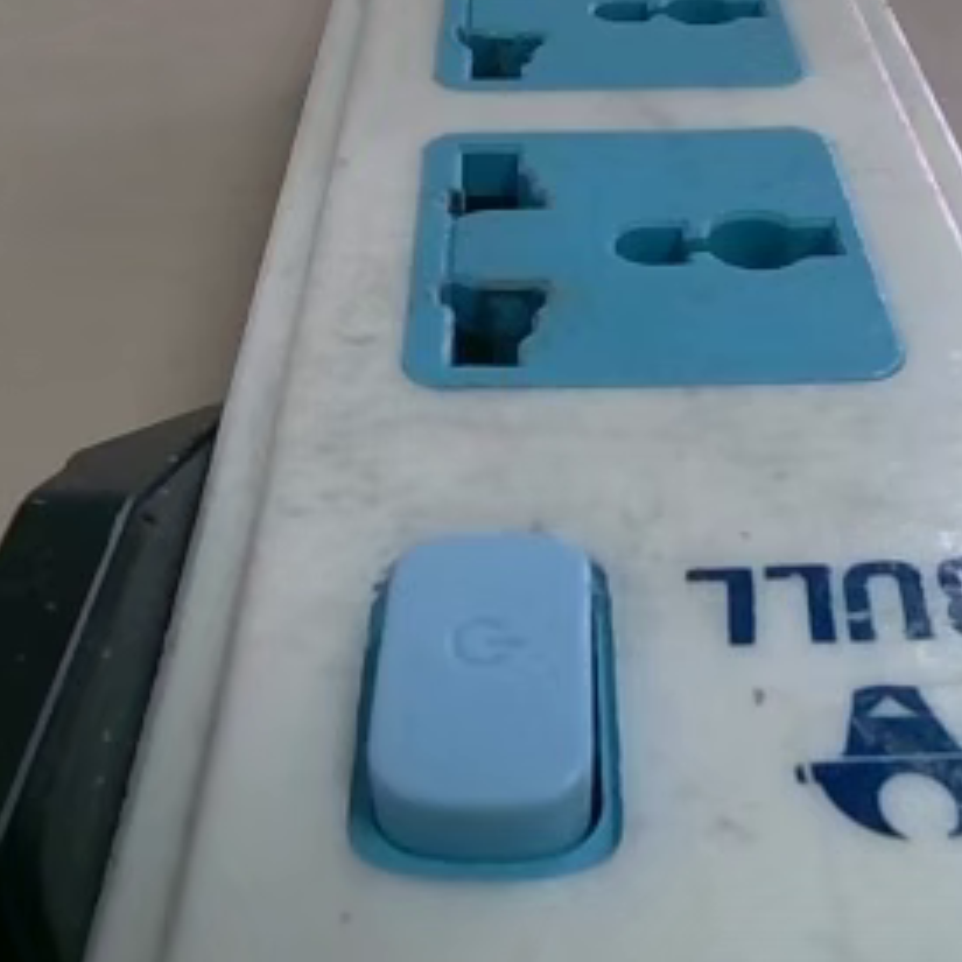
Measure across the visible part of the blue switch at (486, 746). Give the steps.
Real span ≈ 1.8 cm
Edge pixels: (486, 533), (486, 876)
Span in pixels = 876 − 533 = 343 px
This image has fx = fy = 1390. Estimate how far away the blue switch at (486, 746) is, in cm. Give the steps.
Depth = focal length × real span / span in pixels = 1390 × 1.8 / 343 = 7.3 cm
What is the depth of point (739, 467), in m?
0.083
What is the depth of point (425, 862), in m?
0.063
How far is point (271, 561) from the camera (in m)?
0.077
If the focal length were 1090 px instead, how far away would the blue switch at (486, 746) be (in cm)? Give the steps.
Depth = focal length × real span / span in pixels = 1090 × 1.8 / 343 = 5.7 cm
